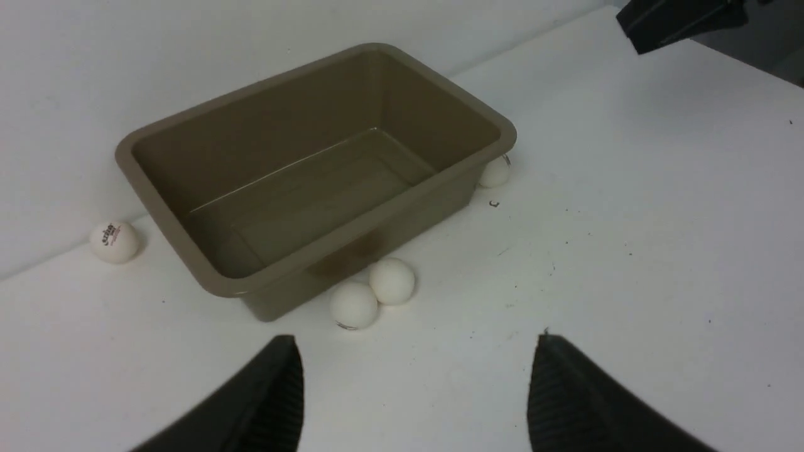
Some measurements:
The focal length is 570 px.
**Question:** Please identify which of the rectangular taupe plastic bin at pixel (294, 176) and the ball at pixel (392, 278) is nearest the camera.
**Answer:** The ball

